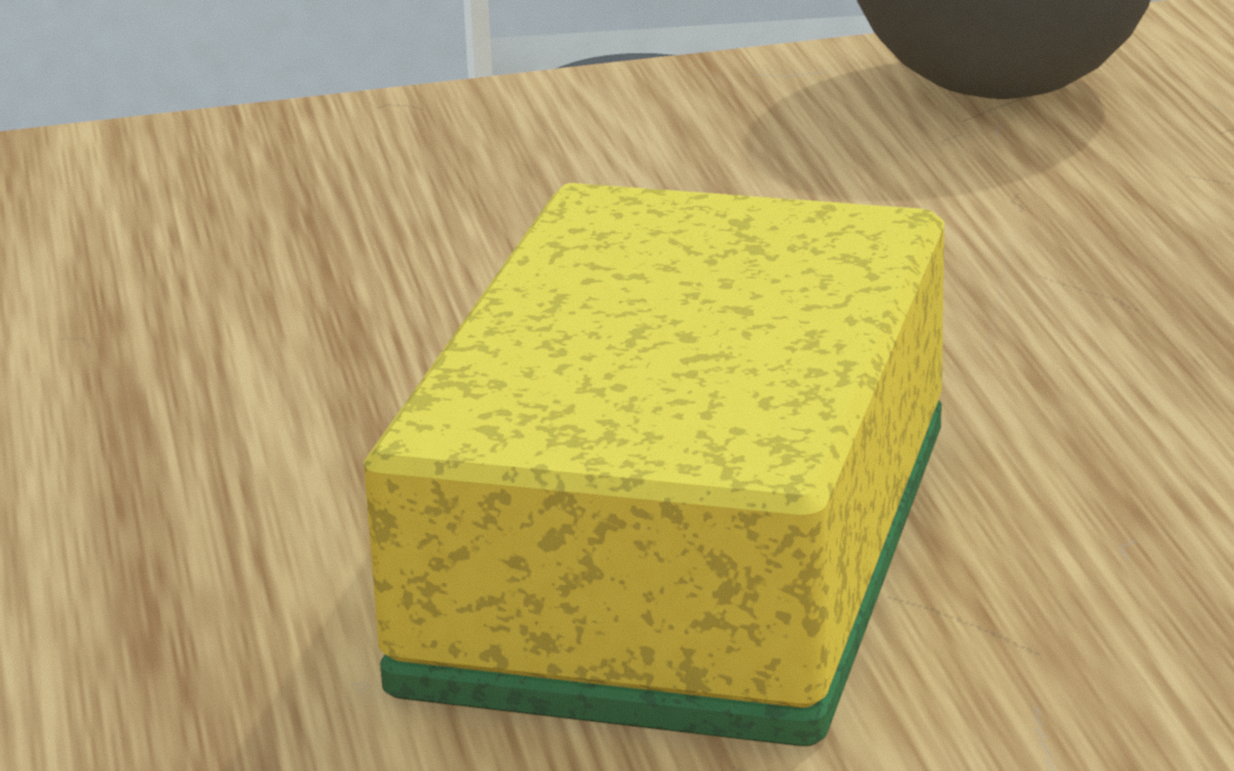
If I'm looking through this camera, how far away is the sponge at (663, 464)? 43.2 centimeters from the camera.
please estimate depth for pixel (811, 305) That's 47.7 centimeters.
Give the depth of pixel (439, 676) relative to the camera. Depth: 45.1 centimeters.
How far away does pixel (385, 442) sit from the point where this was shot? Pixel (385, 442) sits about 44.1 centimeters away.
Tell which is farther away: pixel (50, 304) or pixel (523, 484). Pixel (50, 304) is farther.
Say whether pixel (565, 682) is located less than 60 centimeters from the camera that shot this. Write 1 for yes and 0 for no. 1
